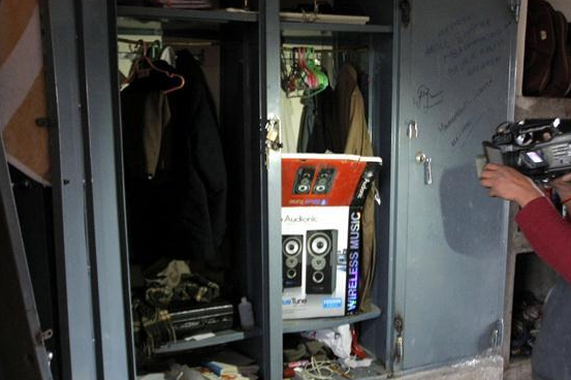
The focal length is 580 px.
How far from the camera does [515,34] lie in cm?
243

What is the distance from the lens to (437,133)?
2325 mm

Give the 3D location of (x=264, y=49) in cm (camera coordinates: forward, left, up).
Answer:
(201, 7, 48)

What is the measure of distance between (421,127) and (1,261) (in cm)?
169

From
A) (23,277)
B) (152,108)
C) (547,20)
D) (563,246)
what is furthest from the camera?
(547,20)

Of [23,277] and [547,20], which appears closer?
[23,277]

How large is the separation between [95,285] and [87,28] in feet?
2.00

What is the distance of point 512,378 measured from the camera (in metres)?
2.73

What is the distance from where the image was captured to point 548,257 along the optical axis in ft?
4.46

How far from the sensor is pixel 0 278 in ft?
3.38

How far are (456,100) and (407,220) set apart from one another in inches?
20.6

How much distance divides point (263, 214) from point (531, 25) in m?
1.52

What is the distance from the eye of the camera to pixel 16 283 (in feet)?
3.37

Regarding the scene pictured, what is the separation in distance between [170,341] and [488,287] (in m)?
1.38

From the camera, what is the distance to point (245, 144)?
7.10 feet

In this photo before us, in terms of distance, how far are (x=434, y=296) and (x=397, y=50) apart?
1.01m

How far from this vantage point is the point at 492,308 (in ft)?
8.25

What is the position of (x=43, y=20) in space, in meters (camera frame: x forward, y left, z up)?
(1.15, 0.47, 0.33)

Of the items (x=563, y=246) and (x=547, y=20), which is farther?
(x=547, y=20)

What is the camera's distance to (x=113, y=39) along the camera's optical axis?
160 cm

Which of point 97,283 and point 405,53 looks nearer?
point 97,283

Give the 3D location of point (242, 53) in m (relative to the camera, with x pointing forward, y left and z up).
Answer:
(2.18, 0.16, 0.51)

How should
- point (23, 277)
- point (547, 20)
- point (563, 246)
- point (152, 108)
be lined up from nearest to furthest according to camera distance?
point (23, 277), point (563, 246), point (152, 108), point (547, 20)
